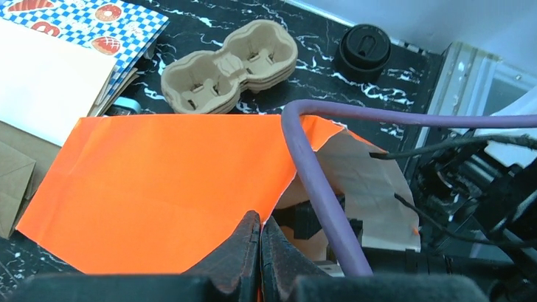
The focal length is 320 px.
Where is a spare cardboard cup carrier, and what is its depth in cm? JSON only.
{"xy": [231, 66], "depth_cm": 48.1}
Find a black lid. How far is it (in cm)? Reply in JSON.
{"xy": [363, 49], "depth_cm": 52.3}
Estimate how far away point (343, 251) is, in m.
0.093
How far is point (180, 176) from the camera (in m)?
0.198
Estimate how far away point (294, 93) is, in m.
0.548
